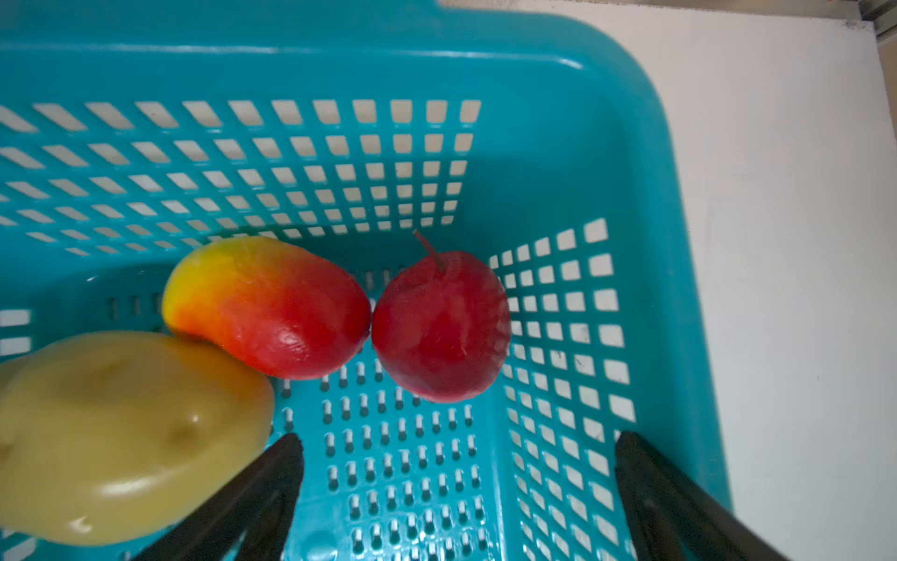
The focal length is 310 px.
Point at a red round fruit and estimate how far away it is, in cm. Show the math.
Pixel: (439, 325)
Edge pixels: (381, 295), (507, 354)
Span in pixels = sqrt((507 - 381)^2 + (354 - 295)^2) = 139 px
Actual span ≈ 5.7 cm
Depth = focal length * actual span / span in pixels = 310 * 5.7 / 139 = 12.7 cm
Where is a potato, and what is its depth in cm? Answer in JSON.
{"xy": [122, 433], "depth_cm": 10.5}
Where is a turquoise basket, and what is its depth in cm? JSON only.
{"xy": [558, 97], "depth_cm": 8.7}
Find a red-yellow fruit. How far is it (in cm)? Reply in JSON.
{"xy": [266, 306], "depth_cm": 12.0}
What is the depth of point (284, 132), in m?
0.09
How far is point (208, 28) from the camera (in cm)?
6.5
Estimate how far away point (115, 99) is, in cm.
7.3
